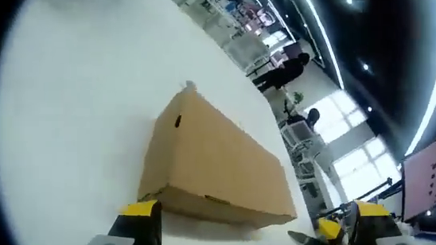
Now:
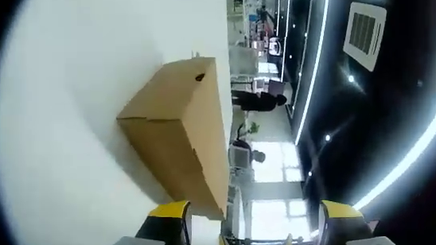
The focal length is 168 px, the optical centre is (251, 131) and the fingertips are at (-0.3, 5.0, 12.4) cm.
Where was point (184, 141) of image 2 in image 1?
[192, 193]
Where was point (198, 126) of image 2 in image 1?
[202, 168]
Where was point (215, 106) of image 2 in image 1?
[221, 126]
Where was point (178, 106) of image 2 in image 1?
[166, 168]
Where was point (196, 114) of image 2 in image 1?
[191, 158]
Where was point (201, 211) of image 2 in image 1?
[264, 223]
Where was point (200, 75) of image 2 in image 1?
[177, 120]
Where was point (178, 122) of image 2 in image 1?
[170, 186]
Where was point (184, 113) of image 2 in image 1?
[171, 174]
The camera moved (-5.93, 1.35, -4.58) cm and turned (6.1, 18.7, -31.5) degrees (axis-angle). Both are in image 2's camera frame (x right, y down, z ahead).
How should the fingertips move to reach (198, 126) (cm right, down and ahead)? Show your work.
Same point in image 1: (202, 168)
Lens distortion: small
Corrected for the turn = (202, 168) rotated by (-6.1, -18.7, 31.5) degrees = (113, 140)
Disparity in x = 113 - 198 = -85 px
Pixels from centre = 113 - 251 = -138 px
Depth = (focal length * move right - pixels from centre * move ahead) / disparity = (168 * (-5.93) - (-138) * (-4.58)) / (-85) = (-996.24 - 632.04) / (-85) = -1628.28 / (-85) = 19.2 cm
Right of the camera: about -6.3 cm
Down from the camera: about -0.5 cm
Offset = (right, down, depth) - fingertips = (-6.3, -0.5, 19.2) - (-0.3, 5.0, 12.4) = (-6.0, -5.5, 6.8) cm
Is that point where the fingertips would close? no
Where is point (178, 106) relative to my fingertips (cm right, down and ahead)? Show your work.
Same point in image 1: (166, 168)
Lens distortion: too large to triangulate
Estimated depth: about 15.4 cm
Right of the camera: about -7.3 cm
Down from the camera: about -2.5 cm
Offset = (right, down, depth) - fingertips = (-7.3, -2.5, 15.4) - (-0.3, 5.0, 12.4) = (-7.0, -7.5, 3.0) cm
Is that point where the fingertips would close? no
